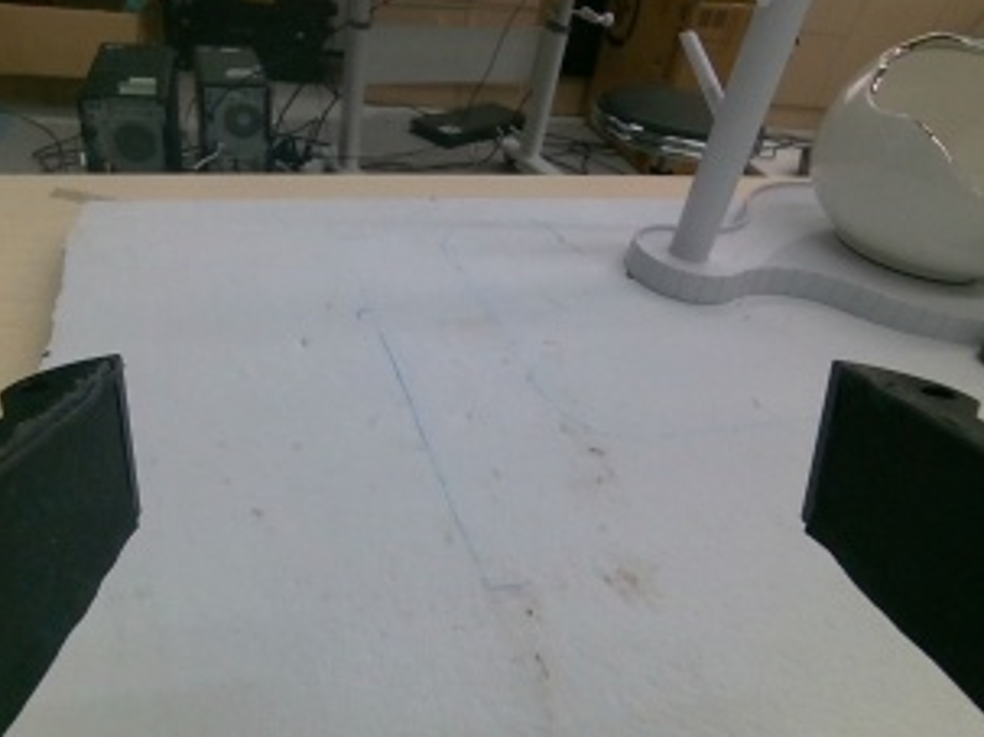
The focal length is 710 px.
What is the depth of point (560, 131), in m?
2.509
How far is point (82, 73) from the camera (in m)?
2.170
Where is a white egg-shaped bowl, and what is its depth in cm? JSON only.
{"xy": [975, 222], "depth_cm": 32.6}
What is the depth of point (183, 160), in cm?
157.8
